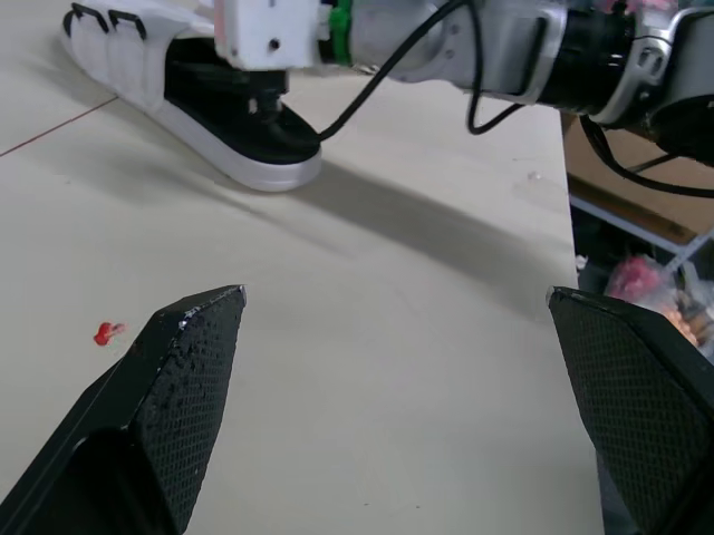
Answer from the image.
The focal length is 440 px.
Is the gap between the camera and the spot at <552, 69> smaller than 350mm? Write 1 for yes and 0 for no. 1
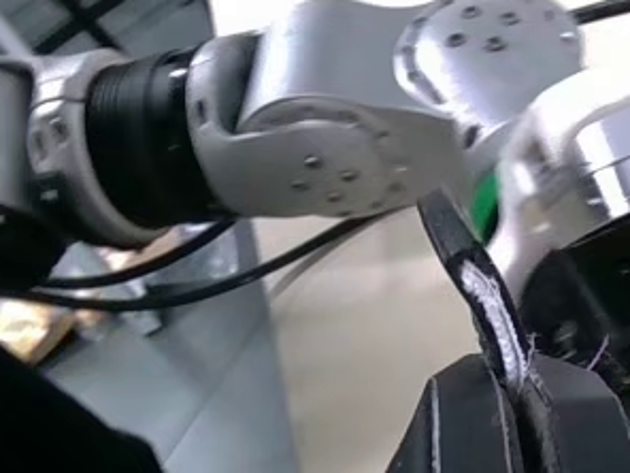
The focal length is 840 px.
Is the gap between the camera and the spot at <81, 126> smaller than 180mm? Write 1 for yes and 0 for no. 0
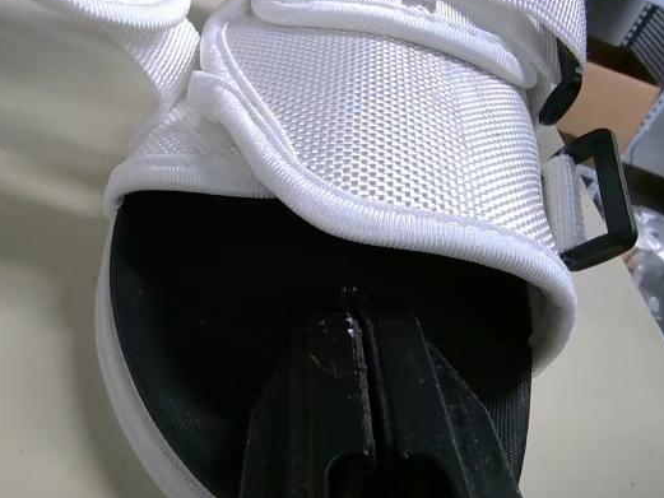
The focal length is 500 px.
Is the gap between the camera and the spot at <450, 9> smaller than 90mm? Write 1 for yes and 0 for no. 0
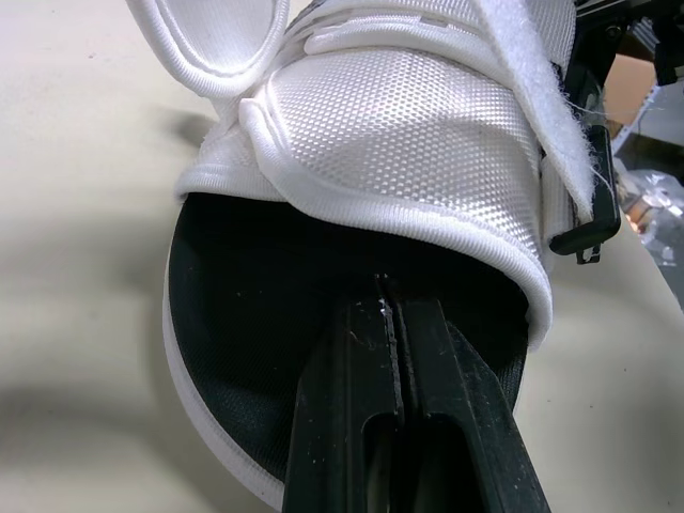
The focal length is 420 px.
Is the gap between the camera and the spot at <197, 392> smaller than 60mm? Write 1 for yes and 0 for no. 0
